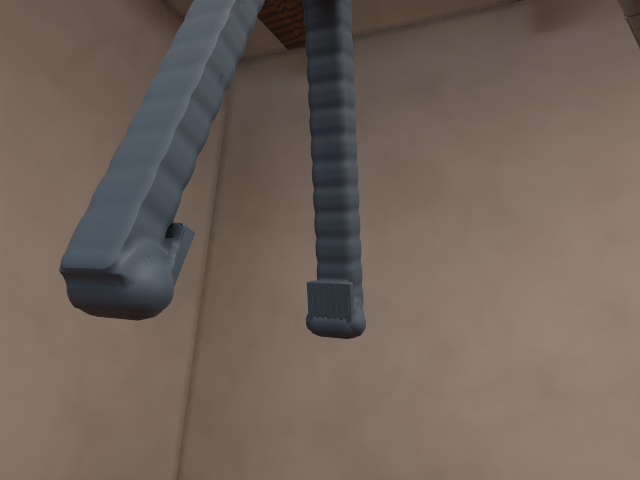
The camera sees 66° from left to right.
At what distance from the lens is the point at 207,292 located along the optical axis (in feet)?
9.987

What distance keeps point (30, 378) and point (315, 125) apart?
2220mm

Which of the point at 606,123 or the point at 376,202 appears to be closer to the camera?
the point at 606,123

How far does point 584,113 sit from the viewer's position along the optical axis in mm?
2264

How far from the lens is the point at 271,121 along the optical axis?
3.097 metres

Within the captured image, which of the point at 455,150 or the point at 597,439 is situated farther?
the point at 455,150

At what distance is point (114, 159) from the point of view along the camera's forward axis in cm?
22.2

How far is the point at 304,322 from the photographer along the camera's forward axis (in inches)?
106.12

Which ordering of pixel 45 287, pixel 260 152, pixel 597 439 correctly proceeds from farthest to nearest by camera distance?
pixel 260 152
pixel 45 287
pixel 597 439

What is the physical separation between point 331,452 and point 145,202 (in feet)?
8.276

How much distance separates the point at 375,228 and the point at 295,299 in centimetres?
60.0

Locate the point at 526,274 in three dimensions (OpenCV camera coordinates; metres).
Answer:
(0.937, 0.157, 2.234)

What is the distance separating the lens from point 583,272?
6.992ft

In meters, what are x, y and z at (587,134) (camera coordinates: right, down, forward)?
(1.218, -0.480, 2.240)

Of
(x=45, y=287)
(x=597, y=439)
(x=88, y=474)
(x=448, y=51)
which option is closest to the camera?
(x=597, y=439)

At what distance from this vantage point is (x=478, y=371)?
2.240 metres

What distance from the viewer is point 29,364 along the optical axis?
6.880 feet

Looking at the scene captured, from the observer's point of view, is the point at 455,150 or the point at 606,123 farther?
the point at 455,150

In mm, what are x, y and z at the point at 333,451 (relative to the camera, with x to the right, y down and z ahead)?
(68, 1062, 2470)

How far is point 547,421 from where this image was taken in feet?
6.811

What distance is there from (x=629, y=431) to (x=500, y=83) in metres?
1.662

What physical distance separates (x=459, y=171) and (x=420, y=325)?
2.606ft

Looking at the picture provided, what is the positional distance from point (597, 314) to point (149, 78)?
8.207ft
